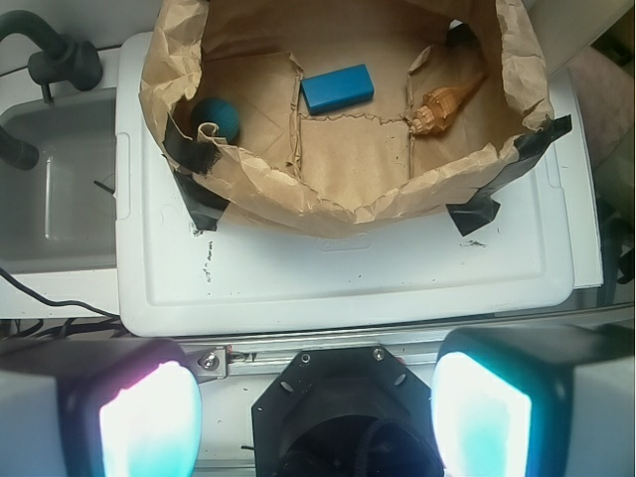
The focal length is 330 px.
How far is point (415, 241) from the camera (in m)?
0.28
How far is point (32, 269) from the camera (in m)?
0.31
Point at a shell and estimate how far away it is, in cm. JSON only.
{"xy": [438, 111], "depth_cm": 26.4}
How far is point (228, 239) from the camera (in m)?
0.29
